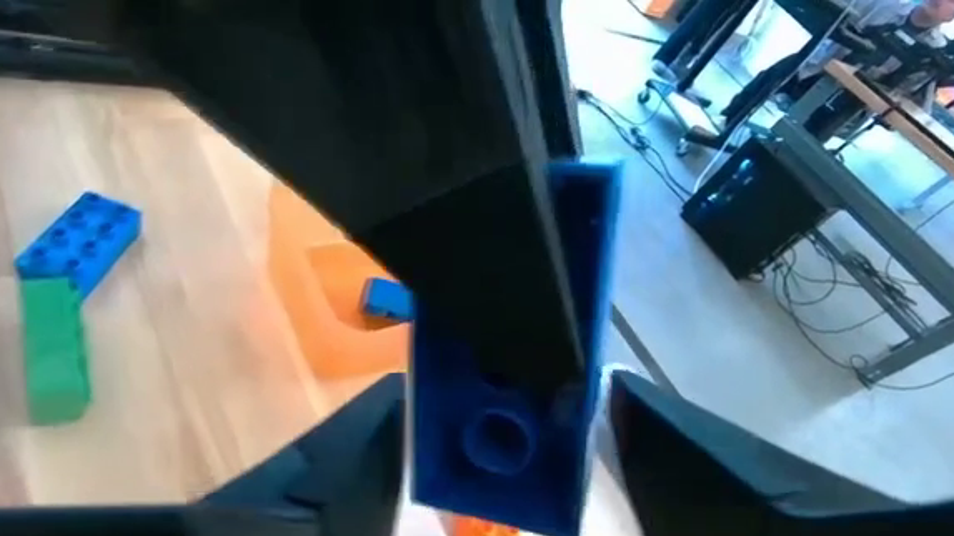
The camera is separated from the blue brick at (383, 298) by 14.1 inches.
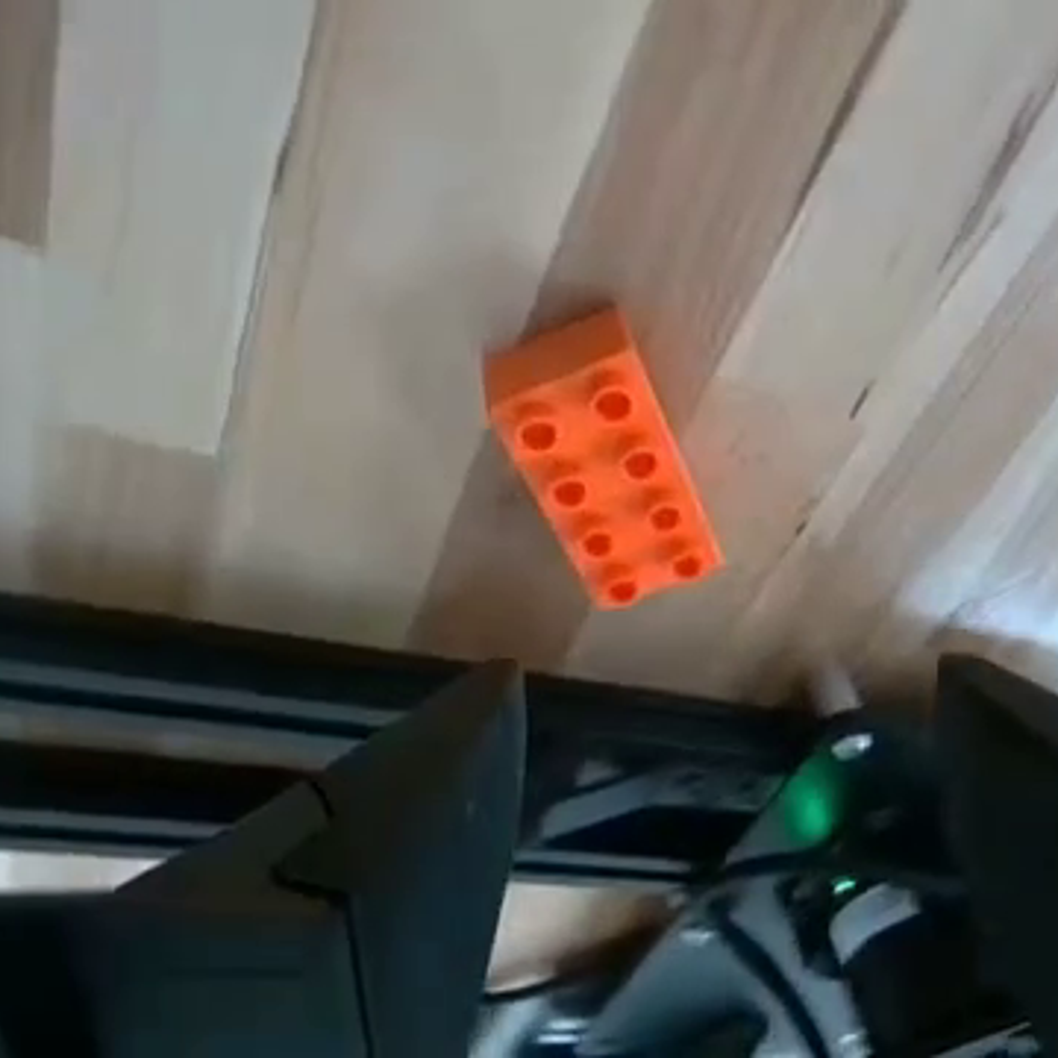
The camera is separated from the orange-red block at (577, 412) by 7.8 inches.
